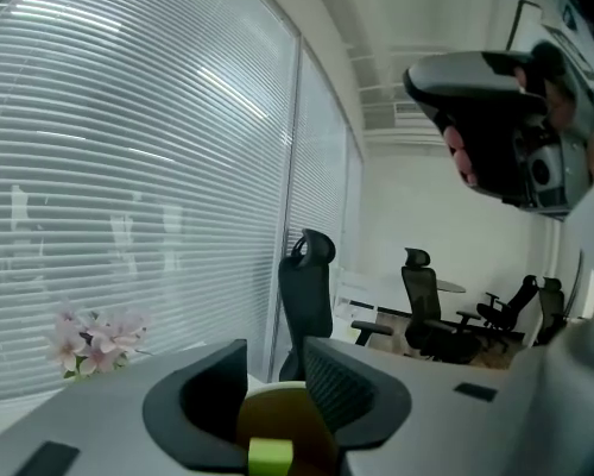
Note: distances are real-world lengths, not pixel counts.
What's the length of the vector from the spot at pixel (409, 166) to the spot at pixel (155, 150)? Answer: about 3.52 m
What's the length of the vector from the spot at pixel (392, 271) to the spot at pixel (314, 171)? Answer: about 2.43 m
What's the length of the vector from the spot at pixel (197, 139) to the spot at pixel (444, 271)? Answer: about 3.47 m
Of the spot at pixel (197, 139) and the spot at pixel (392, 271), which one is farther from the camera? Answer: the spot at pixel (392, 271)
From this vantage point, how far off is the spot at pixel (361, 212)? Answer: about 3.03 m
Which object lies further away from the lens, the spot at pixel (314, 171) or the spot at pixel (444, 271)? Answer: the spot at pixel (444, 271)
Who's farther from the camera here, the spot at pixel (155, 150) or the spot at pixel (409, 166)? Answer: the spot at pixel (409, 166)
